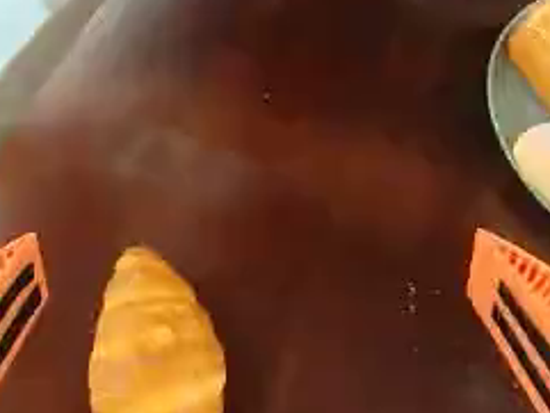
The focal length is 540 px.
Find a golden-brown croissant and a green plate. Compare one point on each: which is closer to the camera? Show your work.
Golden-brown croissant: pixel (156, 402), depth ≈ 26.0 cm
Green plate: pixel (512, 110), depth ≈ 38.8 cm
Compare the depths: 26.0 < 38.8
Closer: golden-brown croissant
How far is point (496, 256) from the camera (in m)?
0.165
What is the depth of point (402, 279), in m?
0.333
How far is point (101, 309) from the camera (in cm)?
30.2
